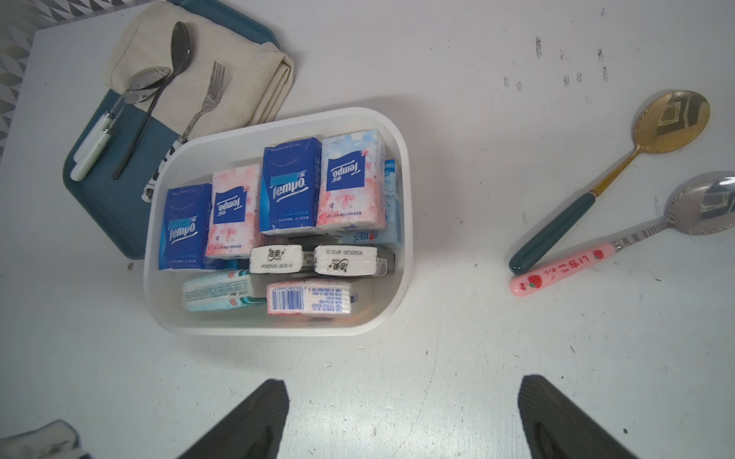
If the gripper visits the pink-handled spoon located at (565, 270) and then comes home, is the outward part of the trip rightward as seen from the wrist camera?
yes
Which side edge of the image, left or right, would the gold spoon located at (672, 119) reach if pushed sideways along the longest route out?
left
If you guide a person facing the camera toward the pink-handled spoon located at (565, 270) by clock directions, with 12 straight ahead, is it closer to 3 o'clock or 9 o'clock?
9 o'clock
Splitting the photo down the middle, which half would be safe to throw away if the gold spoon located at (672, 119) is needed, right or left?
left
